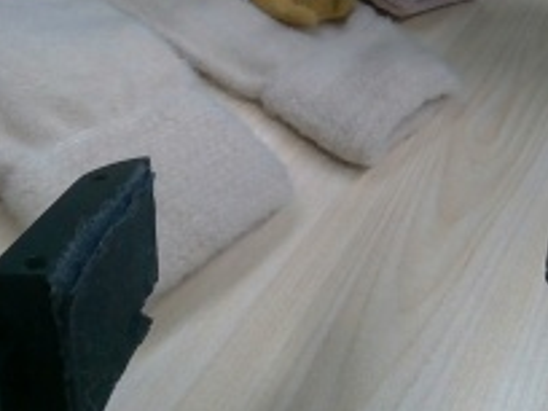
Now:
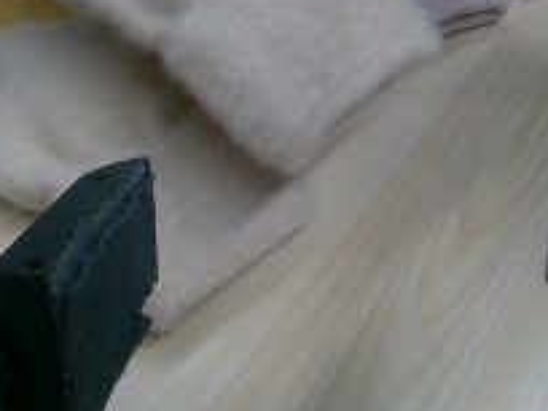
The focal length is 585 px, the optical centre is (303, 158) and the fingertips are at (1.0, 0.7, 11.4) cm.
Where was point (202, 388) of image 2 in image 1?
[173, 378]
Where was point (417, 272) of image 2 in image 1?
[396, 255]
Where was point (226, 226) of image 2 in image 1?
[197, 209]
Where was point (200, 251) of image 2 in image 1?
[169, 235]
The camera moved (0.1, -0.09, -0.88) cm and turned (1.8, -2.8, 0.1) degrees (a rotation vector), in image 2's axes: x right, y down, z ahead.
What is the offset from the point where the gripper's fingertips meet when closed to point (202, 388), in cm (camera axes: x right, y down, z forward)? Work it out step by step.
Match in image 1: (173, 378)
Lens distortion: small
Without the rotation = (173, 378) rotated by (-1.8, 2.8, -0.1) degrees = (202, 397)
Shift in y = 397 - 388 = 9 px, too small to triangulate
Depth by eye ~ 15.9 cm
Right of the camera = (x - centre x) * depth / focal length = (202 - 303) * 15.9 / 585 = -2.7 cm
Down from the camera = (y - centre y) * depth / focal length = (388 - 158) * 15.9 / 585 = 6.3 cm
Offset = (right, down, depth) - fingertips = (-2.7, 6.3, 15.9) - (1.0, 0.7, 11.4) = (-3.7, 5.6, 4.5) cm
Between the fingers? no
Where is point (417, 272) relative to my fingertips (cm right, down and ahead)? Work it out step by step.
Match in image 1: (396, 255)
Lens distortion: small
Without the rotation = (396, 255) rotated by (-1.8, 2.8, -0.1) degrees = (426, 275)
Shift in x = 426 - 417 = 9 px, too small to triangulate
Depth by eye ~ 20.0 cm
Right of the camera = (x - centre x) * depth / focal length = (417 - 303) * 20.0 / 585 = 3.9 cm
Down from the camera = (y - centre y) * depth / focal length = (272 - 158) * 20.0 / 585 = 3.9 cm
Offset = (right, down, depth) - fingertips = (3.9, 3.9, 20.0) - (1.0, 0.7, 11.4) = (2.9, 3.2, 8.6) cm
Between the fingers? no
